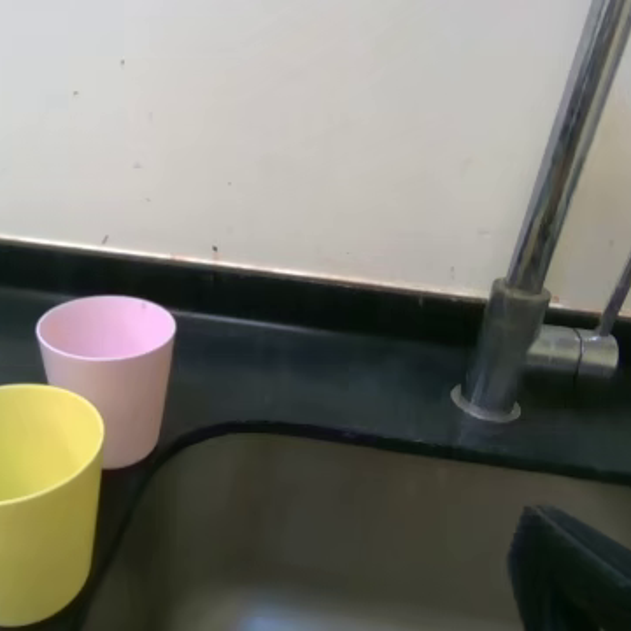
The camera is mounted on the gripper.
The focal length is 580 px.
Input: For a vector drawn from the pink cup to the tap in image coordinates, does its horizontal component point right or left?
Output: Right.
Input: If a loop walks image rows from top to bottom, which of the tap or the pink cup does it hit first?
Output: The tap.
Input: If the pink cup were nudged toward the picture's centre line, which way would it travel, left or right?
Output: Right.
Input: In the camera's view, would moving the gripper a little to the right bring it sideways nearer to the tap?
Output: Yes.
